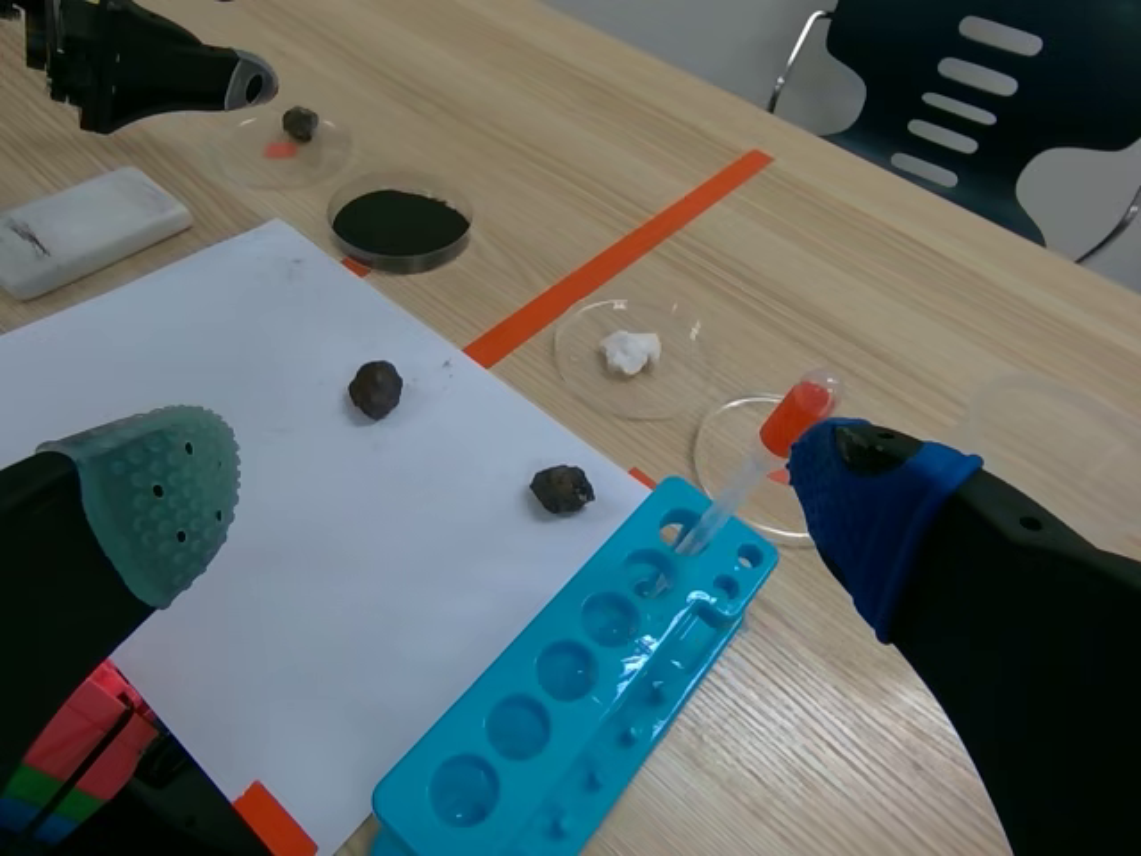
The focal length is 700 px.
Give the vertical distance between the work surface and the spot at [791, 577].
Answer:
0.0cm
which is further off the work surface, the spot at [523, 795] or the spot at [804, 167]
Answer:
the spot at [523, 795]
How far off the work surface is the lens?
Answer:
28.7cm
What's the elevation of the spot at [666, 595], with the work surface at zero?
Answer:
7.3cm
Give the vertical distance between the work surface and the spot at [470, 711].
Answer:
7.3cm
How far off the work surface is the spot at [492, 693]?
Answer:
7.3cm
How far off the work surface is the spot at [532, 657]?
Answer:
7.3cm
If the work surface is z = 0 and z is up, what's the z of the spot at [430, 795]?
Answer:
7.2cm
